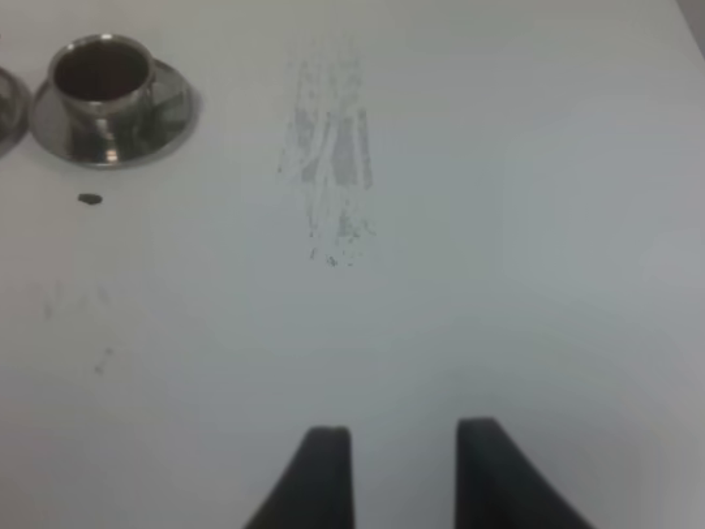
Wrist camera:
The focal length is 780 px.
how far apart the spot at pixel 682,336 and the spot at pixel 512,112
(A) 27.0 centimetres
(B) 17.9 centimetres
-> B
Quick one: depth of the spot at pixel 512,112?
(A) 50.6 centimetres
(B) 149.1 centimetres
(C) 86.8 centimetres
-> A
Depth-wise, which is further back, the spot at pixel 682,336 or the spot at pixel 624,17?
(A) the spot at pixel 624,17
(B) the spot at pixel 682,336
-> A
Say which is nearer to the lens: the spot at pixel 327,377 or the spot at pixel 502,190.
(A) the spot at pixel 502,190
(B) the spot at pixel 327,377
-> B
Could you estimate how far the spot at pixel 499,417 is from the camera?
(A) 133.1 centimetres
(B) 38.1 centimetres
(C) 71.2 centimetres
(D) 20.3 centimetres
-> B
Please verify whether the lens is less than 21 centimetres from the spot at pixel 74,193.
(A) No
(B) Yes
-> A
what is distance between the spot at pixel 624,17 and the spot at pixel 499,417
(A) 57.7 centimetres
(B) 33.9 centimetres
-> B
